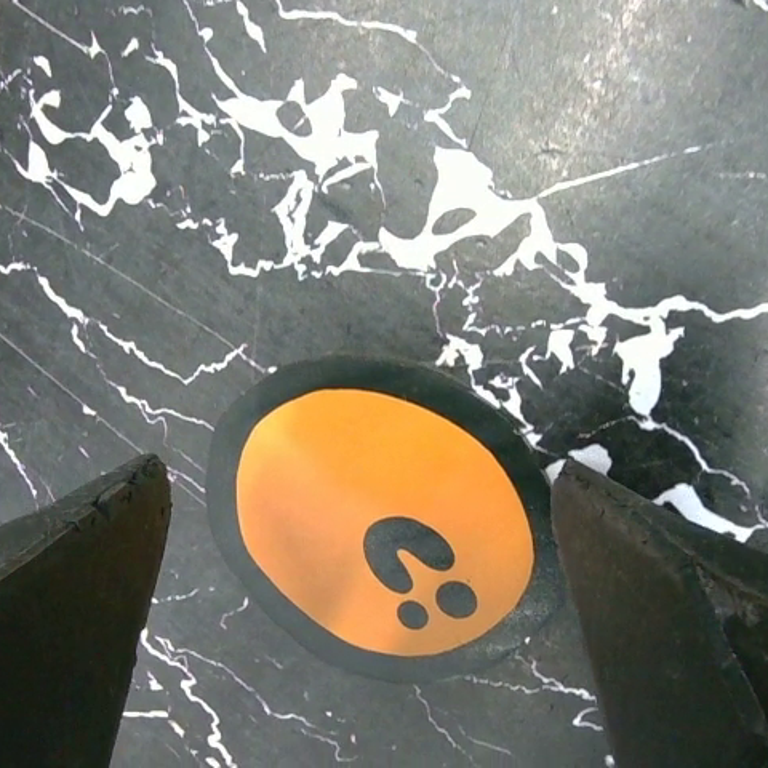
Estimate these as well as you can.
Quick one: depth of the orange-brown coaster at (x=380, y=519), in mm? Answer in JSON.
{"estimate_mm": 167}
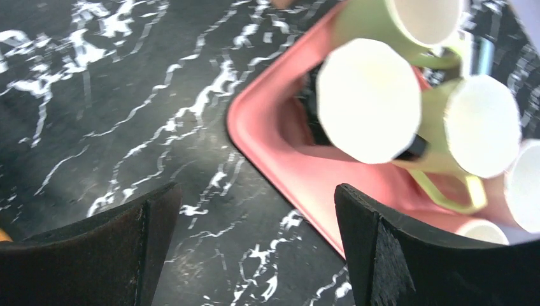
Quick one: depth of the pink tray at (x=306, y=168), in mm? Answer in JSON.
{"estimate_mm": 293}
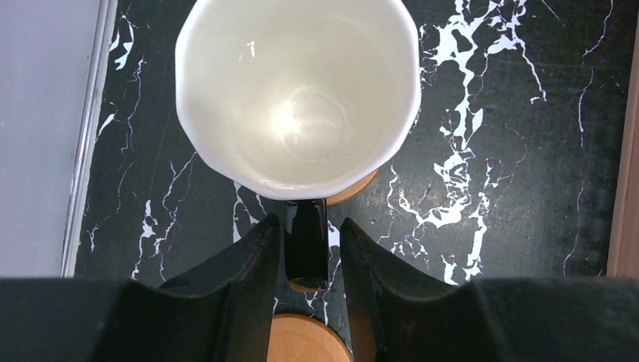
Quick one: depth of the white cup at (x=298, y=90), in mm? Answer in JSON.
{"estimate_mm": 131}
